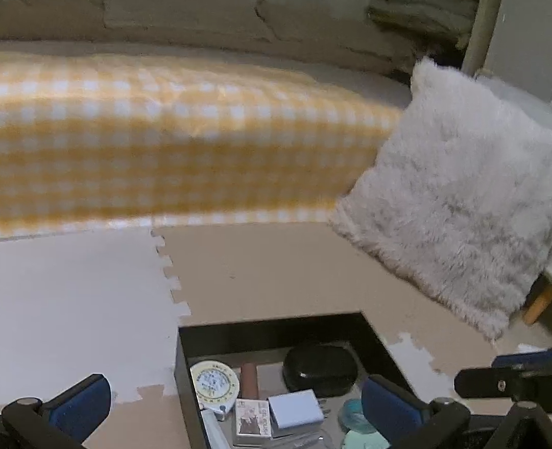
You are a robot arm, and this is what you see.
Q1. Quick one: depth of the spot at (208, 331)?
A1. 13.0 inches

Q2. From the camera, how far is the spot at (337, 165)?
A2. 25.5 inches

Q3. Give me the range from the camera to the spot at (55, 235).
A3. 19.6 inches

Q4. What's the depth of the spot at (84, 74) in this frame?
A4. 16.7 inches

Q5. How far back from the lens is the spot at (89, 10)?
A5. 48.5 inches

